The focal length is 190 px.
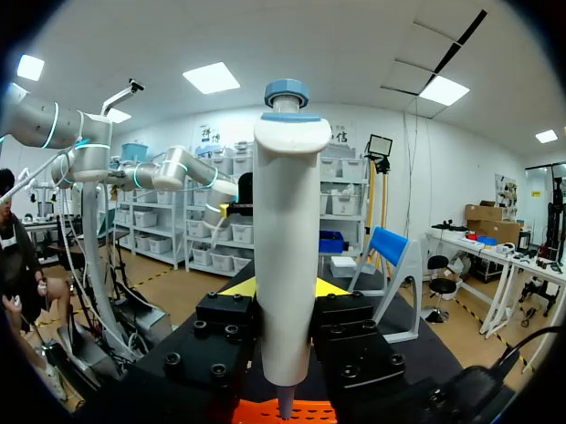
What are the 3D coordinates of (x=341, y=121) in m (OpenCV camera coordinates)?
(0.871, -1.337, 2.541)

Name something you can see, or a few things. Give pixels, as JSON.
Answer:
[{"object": "orange bin", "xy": [309, 417]}, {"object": "pipette", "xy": [284, 251]}]

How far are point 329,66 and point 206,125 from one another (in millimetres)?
2216

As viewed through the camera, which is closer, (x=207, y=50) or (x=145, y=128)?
(x=207, y=50)

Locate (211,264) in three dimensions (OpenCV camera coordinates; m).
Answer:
(-1.021, 0.757, 2.545)

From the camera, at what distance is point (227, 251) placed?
2591 millimetres

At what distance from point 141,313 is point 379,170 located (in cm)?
270.9

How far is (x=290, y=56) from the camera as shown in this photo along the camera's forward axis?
5.090 ft

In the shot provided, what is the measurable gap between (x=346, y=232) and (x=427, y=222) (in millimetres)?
1384

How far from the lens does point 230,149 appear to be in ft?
7.726

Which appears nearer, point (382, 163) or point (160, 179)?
point (160, 179)

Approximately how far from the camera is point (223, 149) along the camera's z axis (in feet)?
7.676

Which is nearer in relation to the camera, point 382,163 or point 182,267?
point 382,163

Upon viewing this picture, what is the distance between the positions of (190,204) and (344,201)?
2.124 m

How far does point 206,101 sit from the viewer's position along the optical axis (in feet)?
8.347

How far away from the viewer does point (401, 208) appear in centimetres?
244.4

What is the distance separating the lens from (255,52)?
149.0 centimetres

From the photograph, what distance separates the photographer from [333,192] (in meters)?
2.049
